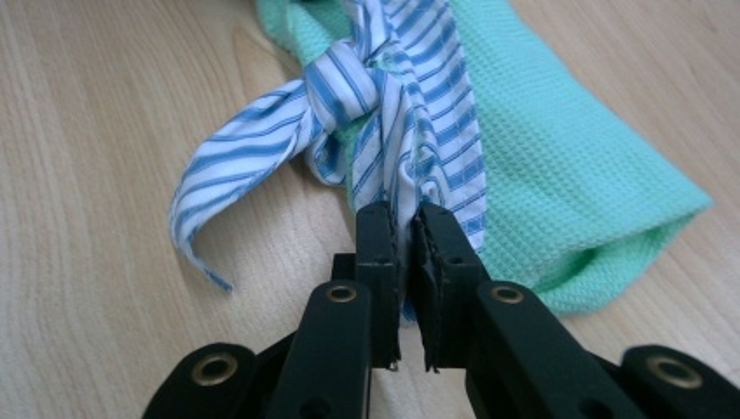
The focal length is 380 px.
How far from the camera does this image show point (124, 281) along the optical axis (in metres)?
0.101

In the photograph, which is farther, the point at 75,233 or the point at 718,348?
the point at 718,348

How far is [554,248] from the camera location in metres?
0.120

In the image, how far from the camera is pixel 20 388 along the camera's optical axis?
3.44 inches

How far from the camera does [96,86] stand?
120mm

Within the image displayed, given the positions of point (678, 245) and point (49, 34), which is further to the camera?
point (678, 245)

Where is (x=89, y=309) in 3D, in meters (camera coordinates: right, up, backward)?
(-0.071, -0.026, -0.096)

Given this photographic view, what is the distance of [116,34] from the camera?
0.129 meters

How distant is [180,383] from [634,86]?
0.231 m

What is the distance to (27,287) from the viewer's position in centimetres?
9.5

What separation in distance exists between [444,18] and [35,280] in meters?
0.139

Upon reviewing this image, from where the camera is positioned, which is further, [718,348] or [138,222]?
[718,348]

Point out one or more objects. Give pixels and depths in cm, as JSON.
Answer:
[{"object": "knot", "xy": [355, 74], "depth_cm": 9.8}]

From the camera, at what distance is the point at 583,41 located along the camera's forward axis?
0.197m

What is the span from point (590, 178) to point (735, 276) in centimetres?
9.2

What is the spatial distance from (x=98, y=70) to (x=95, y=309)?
77mm

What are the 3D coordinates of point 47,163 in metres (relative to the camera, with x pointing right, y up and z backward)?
(-0.092, 0.013, -0.107)

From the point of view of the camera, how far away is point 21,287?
0.310 ft
